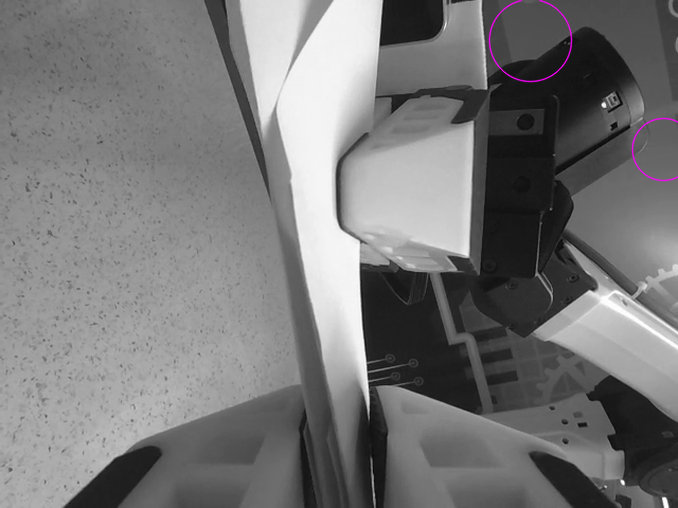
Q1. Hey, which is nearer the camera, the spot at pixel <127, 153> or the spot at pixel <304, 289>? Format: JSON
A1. {"result": "spot at pixel <304, 289>"}

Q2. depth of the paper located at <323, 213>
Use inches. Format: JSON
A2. {"result_in": 3.2}

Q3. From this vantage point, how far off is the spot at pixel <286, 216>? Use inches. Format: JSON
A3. {"result_in": 2.6}

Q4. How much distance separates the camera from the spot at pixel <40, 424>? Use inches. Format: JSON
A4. {"result_in": 9.4}

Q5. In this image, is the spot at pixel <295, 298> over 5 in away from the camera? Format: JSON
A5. {"result": false}

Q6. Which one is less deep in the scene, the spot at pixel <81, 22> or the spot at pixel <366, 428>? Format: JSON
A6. {"result": "spot at pixel <366, 428>"}

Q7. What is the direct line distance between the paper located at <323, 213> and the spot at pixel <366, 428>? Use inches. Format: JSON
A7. {"result_in": 1.8}

